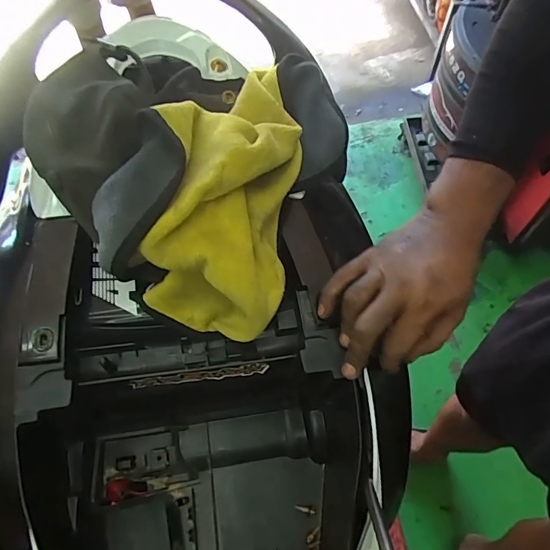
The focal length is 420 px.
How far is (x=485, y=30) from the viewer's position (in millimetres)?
1017

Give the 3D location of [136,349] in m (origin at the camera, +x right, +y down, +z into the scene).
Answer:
(-0.125, 0.067, 0.382)

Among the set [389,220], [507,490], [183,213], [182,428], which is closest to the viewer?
[183,213]

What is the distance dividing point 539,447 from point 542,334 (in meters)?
0.12

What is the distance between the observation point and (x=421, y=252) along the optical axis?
344mm

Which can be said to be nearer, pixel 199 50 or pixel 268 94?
pixel 268 94

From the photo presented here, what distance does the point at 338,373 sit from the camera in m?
0.36

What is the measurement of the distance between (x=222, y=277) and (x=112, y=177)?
0.369ft

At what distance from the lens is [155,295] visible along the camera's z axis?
1.171 ft

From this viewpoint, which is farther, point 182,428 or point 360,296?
point 182,428

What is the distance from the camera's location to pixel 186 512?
45.4 cm

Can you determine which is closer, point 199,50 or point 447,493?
point 199,50

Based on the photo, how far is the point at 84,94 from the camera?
0.34 meters

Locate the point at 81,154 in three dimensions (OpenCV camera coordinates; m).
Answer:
(-0.149, -0.093, 0.327)

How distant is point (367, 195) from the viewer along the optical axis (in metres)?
1.53

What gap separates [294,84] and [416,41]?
7.146ft

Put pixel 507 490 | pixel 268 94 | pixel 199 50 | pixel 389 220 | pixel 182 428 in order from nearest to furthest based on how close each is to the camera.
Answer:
pixel 268 94 → pixel 199 50 → pixel 182 428 → pixel 507 490 → pixel 389 220

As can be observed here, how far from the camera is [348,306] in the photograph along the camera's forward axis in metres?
0.34

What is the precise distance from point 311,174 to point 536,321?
311 mm

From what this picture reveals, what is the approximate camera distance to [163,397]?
0.41 meters

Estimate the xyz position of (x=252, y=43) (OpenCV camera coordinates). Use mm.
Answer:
(-35, -355, 651)

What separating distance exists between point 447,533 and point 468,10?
4.172ft

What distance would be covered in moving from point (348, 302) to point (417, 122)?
1389mm
